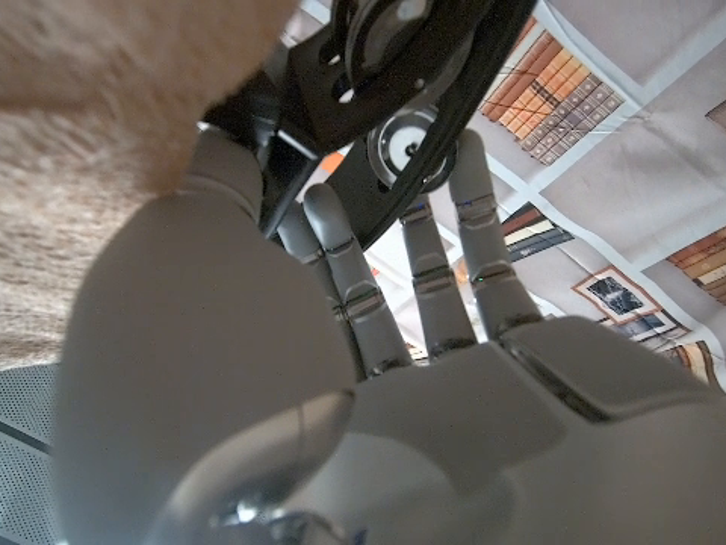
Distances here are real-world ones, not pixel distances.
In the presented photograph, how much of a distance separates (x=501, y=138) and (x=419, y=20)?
1.531 feet

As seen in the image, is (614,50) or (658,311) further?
(658,311)

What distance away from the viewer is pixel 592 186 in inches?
20.21

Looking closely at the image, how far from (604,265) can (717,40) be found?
29.4 centimetres

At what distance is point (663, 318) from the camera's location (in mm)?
615

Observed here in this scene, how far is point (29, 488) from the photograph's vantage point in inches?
36.02

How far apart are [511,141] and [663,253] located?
286 mm

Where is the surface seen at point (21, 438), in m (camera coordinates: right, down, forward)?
(-1.031, 0.460, 0.941)

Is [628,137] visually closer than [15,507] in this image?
Yes

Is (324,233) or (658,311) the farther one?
(658,311)

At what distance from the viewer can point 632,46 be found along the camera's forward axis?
16.02 inches

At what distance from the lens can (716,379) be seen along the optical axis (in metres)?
0.637

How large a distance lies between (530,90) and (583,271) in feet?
1.003

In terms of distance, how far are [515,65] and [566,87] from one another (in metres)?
0.069

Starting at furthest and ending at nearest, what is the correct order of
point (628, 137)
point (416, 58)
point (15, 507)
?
point (15, 507), point (628, 137), point (416, 58)

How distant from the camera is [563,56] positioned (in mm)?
430

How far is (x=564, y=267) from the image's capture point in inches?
23.99

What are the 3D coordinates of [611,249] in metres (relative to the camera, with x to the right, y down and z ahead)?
(0.393, -0.034, 0.564)

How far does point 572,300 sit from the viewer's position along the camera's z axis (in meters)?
0.647

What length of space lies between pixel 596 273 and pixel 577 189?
0.159 metres

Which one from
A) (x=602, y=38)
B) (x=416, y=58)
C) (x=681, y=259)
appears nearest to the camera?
(x=416, y=58)

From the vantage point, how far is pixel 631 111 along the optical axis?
44.5 centimetres

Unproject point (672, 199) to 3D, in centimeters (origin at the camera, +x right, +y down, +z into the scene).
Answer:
(42.3, -9.2, 49.5)
